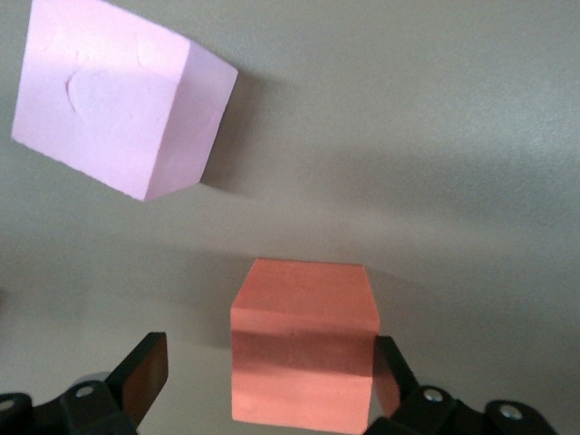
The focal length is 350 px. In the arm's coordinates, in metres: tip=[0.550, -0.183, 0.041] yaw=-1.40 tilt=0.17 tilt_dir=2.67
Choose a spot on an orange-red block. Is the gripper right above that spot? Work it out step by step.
Orange-red block: at (303, 344)
Going straight down, the gripper lands at: (270, 354)
Error right in the image ≈ 0.016 m
Error up in the image ≈ 0.014 m
Image right, in the arm's axes = (cos(yaw), sin(yaw)) = (cos(-1.40), sin(-1.40)) = (0.170, -0.985)
Image up, in the arm's axes = (-sin(yaw), cos(yaw)) = (0.985, 0.170)
Move = error right × image right + error up × image up = 0.016 × (0.170, -0.985) + 0.014 × (0.985, 0.170) = (0.017, -0.013) m
Target = tip + move = (0.550, -0.183) + (0.017, -0.013) = (0.567, -0.196) m
Length of the move = √(0.017² + (-0.013)²) = 0.021 m
Lined up (within 0.02 m)? 0.021 ≥ 0.02, so no
